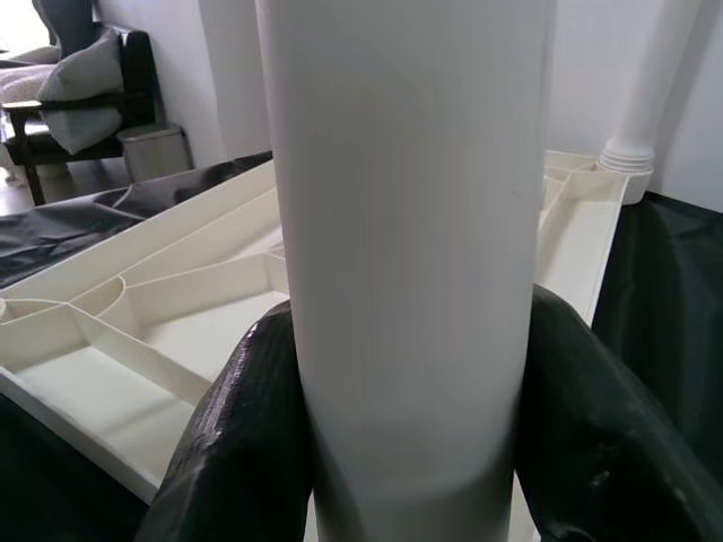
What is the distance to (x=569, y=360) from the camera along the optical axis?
0.193 ft

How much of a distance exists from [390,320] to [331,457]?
0.077 feet

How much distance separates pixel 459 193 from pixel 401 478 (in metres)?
0.039

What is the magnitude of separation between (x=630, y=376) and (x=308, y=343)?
1.64 inches

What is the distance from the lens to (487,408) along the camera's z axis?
0.062m

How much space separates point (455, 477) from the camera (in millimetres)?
62

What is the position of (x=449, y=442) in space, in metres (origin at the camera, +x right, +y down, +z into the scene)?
(0.012, 0.024, 0.061)

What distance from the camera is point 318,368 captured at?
6.2 centimetres

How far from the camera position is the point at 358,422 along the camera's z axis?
61 millimetres

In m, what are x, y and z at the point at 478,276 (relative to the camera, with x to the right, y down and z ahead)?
(0.015, 0.001, 0.057)

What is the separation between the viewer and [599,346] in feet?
0.198

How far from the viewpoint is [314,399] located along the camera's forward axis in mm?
64

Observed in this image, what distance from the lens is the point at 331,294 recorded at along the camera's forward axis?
2.28 inches

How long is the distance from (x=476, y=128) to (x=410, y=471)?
0.149ft

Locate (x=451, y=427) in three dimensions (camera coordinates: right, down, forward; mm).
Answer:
(12, 22, 61)

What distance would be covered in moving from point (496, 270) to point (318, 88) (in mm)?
31

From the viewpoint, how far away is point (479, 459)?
0.206 feet
